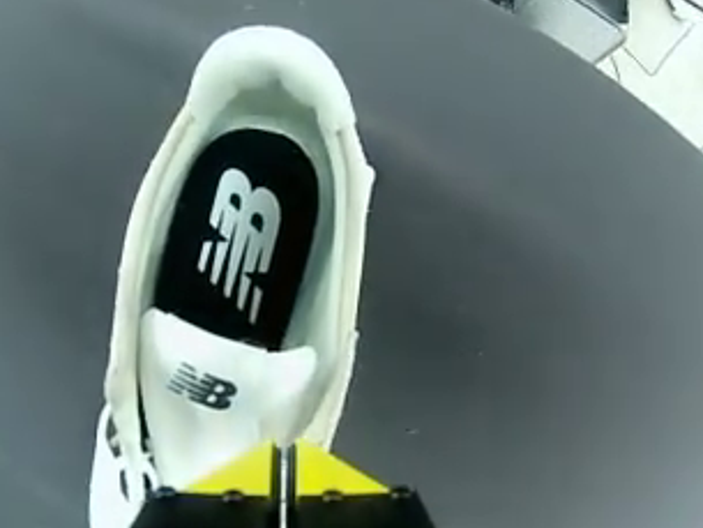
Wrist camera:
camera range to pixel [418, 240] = 24.9 centimetres.
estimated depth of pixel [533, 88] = 26.6 centimetres.
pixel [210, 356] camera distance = 13.2 centimetres.
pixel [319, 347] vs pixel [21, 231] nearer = Pixel [319, 347].
